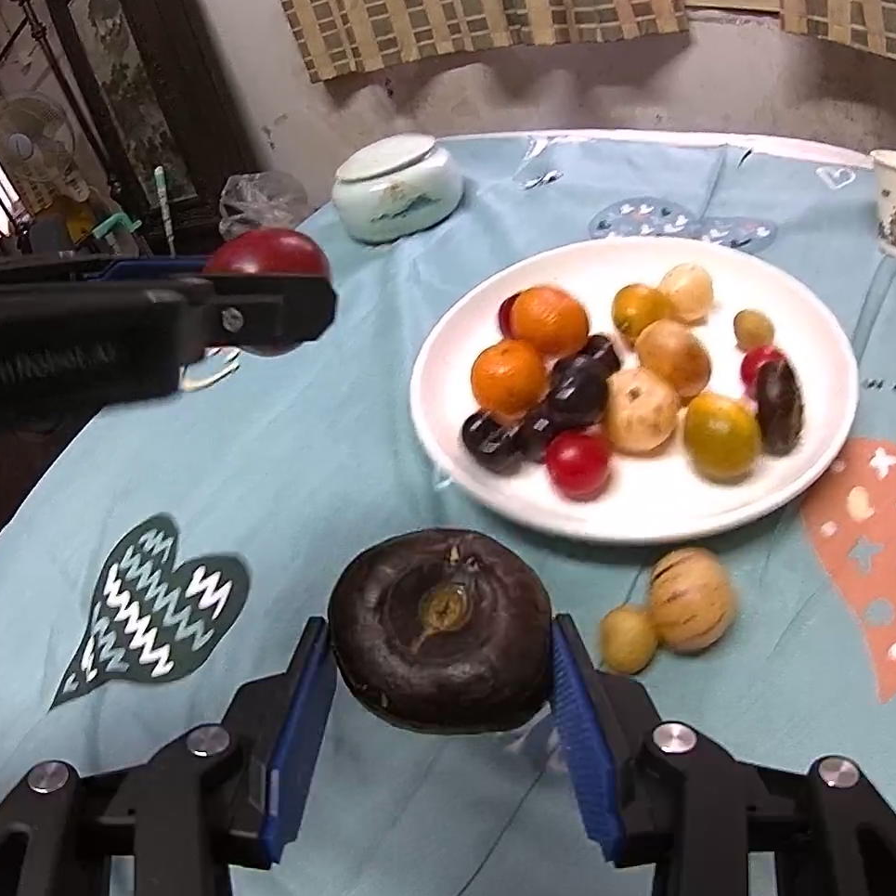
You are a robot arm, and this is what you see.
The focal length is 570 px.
With y measured upward from the image's bottom edge, is the y of the red tomato seen at (577,460) greater than the y of the dark round fruit seen at (438,619)? yes
If the camera image is displayed rotated a half-turn, which side, left or right, would the dark round fruit seen at (438,619) be on relative to the red tomato seen at (577,460)? right
For an arm entering from the left edge of the camera's view, which of the dark round fruit seen at (438,619) or the red tomato seen at (577,460) is first in line? the dark round fruit
If a photographer sorted just the red tomato seen at (577,460) and the dark round fruit seen at (438,619) into near and far layers, would the dark round fruit seen at (438,619) go in the background or the foreground? the foreground
Suppose you tipped the photo onto its side so its top edge faced right. Which of the dark round fruit seen at (438,619) or the red tomato seen at (577,460) would sit nearer the right edge? the red tomato
Turning the picture 90 degrees anticlockwise into portrait, which half would hold the white round plate seen at (655,498), the bottom or top? top
